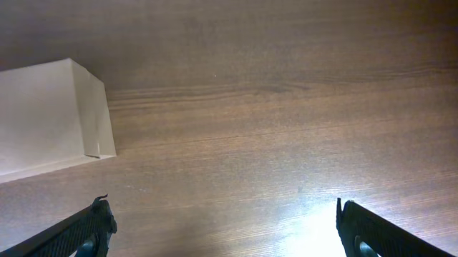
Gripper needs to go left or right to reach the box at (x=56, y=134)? Left
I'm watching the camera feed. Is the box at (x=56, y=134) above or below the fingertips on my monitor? Above
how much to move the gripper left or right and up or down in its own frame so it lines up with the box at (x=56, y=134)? 21.8 cm to the left and 5.8 cm down
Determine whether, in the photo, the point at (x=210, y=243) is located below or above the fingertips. Below
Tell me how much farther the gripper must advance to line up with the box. 18.9 cm
